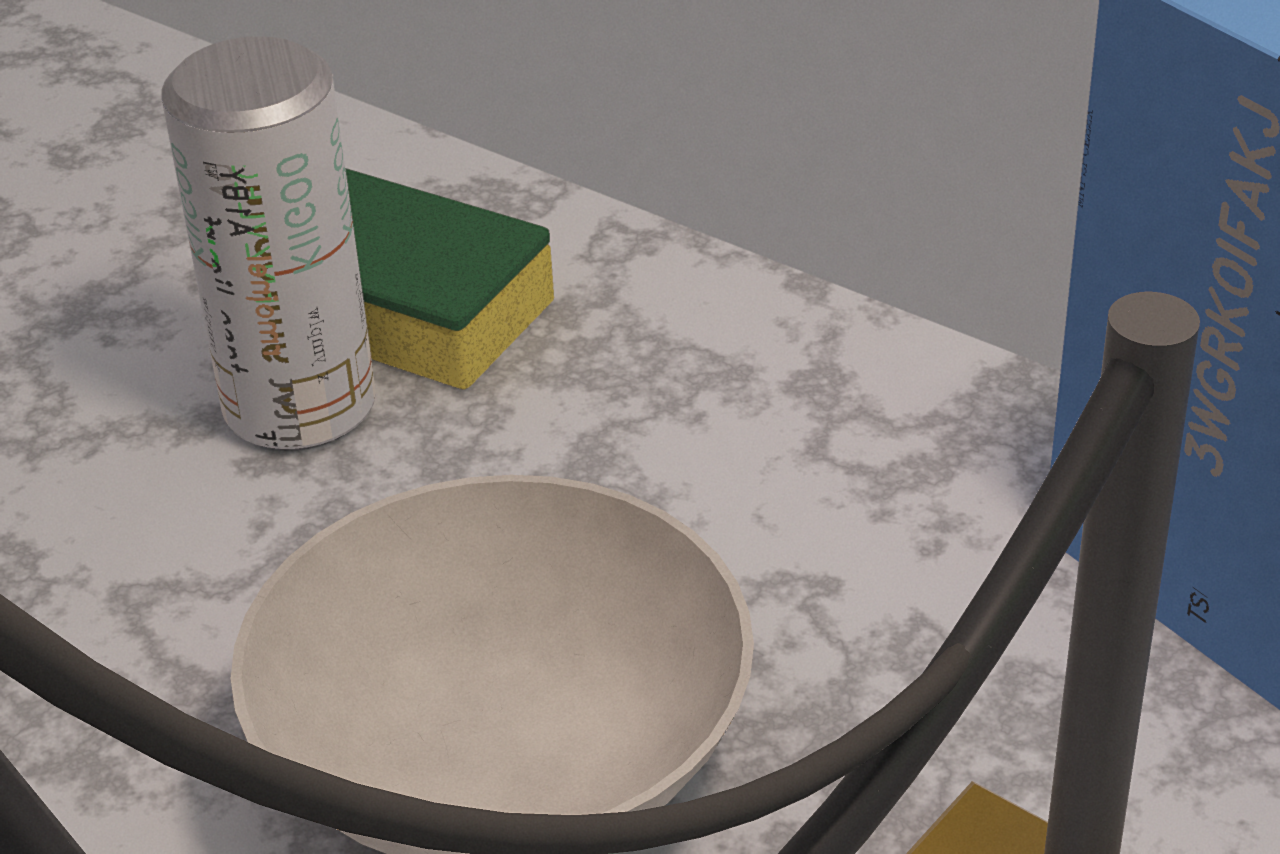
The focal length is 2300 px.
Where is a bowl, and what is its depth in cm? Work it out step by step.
Position in the image: (498, 650)
Edges: (251, 605), (749, 675)
Apparent span = √((749 − 251)² + (675 − 605)²) = 503 px
Actual span ≈ 14.4 cm
Depth = focal length × actual span / apparent span = 2300 × 14.4 / 503 = 65.8 cm
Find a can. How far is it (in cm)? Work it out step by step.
Position in the image: (271, 239)
Edges: (240, 38), (298, 449)
Apparent span = √((298 − 240)² + (449 − 38)²) = 415 px
Actual span ≈ 13.9 cm
Depth = focal length × actual span / apparent span = 2300 × 13.9 / 415 = 77.0 cm
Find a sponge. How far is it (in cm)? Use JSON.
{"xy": [444, 279], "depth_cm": 80.0}
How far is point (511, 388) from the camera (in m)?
0.80
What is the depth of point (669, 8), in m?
2.29
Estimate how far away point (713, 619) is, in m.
0.66
